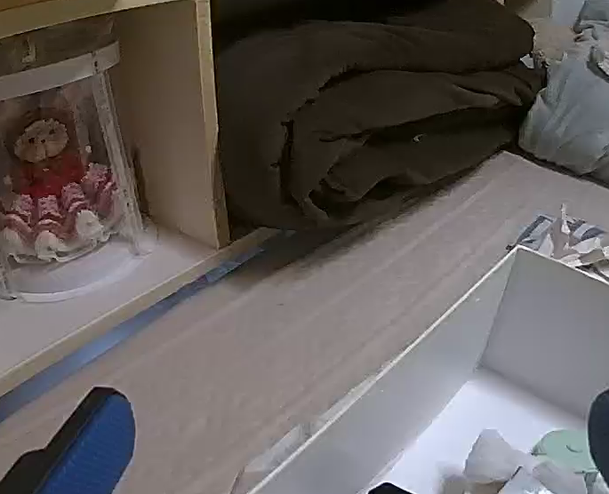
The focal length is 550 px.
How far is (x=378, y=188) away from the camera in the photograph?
559 millimetres

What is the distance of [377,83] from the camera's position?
52.7cm

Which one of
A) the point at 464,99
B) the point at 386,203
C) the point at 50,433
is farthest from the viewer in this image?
the point at 464,99

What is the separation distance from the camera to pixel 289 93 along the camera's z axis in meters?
0.47

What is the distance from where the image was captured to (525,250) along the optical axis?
1.186 ft

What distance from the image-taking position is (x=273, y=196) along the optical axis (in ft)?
1.59

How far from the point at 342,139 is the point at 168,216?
0.692 feet

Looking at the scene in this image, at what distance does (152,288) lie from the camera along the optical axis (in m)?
0.49

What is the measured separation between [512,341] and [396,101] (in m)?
0.27

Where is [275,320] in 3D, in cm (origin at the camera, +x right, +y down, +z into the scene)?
(-2.7, 6.7, 49.4)

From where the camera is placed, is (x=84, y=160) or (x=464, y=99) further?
(x=464, y=99)

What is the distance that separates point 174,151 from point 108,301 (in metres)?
0.16

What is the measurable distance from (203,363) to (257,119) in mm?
214

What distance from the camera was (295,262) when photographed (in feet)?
1.90

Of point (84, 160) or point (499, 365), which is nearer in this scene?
point (499, 365)

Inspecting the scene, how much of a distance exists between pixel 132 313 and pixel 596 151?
2.265 ft

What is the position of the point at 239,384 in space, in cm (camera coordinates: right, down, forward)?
(-5.2, 10.8, 42.3)

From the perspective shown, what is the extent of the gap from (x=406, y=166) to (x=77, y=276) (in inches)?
14.09

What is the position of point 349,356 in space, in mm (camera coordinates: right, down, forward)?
(37, 92, 449)

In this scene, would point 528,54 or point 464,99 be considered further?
point 528,54

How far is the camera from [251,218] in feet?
1.74

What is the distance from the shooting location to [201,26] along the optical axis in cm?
43.9

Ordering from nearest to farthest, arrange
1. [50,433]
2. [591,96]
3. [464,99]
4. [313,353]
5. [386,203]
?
1. [50,433]
2. [313,353]
3. [386,203]
4. [464,99]
5. [591,96]
